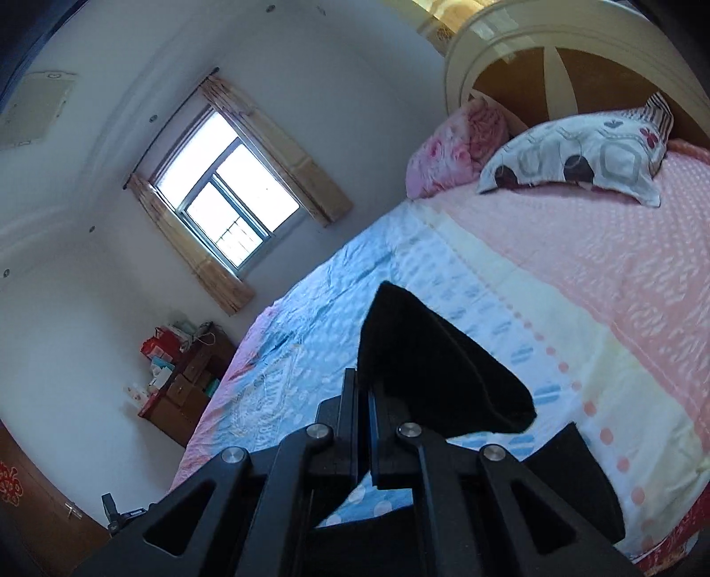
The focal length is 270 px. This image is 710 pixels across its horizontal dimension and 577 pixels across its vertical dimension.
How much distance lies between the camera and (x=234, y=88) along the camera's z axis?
1668 millimetres

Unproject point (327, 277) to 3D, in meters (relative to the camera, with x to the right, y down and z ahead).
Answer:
(-0.136, -0.136, 1.283)

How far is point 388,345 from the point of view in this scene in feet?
0.389

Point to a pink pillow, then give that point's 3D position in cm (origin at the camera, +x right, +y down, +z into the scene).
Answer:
[453,151], at (37.6, -60.2, 89.1)

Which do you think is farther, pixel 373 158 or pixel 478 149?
pixel 373 158

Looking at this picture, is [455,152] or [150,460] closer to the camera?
[455,152]

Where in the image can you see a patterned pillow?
(577, 156)

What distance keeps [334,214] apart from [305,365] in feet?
5.459

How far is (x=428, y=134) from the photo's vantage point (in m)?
1.942

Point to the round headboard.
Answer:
(555, 58)

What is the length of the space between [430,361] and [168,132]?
3066 millimetres

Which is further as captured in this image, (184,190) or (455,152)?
(184,190)

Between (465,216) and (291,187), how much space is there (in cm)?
169.4

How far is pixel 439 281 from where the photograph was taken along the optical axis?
589mm

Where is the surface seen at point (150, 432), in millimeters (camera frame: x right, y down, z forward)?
(-1861, 1136, 1737)

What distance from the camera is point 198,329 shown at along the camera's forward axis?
258.0cm

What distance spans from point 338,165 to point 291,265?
3.268 ft

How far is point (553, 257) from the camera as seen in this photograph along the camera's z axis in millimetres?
359

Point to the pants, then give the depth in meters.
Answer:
(435,369), 0.116 meters

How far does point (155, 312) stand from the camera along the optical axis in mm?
2571

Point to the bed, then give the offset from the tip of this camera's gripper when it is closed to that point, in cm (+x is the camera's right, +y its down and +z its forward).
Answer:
(577,275), offset (30.6, -7.9, 15.7)

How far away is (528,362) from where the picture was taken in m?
0.267
